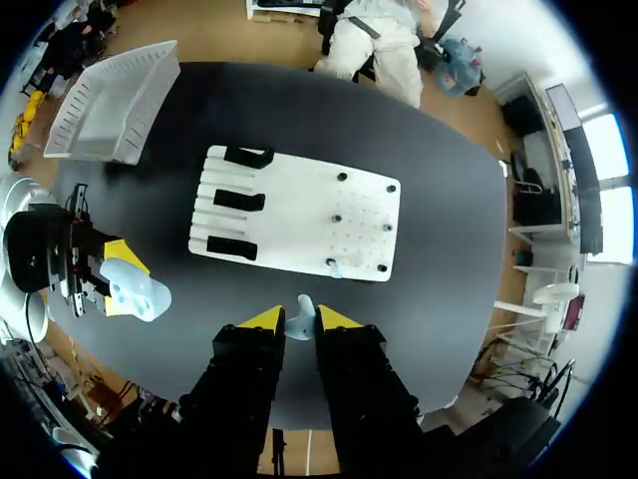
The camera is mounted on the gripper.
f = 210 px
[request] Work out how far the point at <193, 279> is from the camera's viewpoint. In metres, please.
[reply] It's about 0.268 m away.
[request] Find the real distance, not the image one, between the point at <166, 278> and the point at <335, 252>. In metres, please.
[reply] They're about 0.255 m apart.
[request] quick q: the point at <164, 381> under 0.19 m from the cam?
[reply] No.
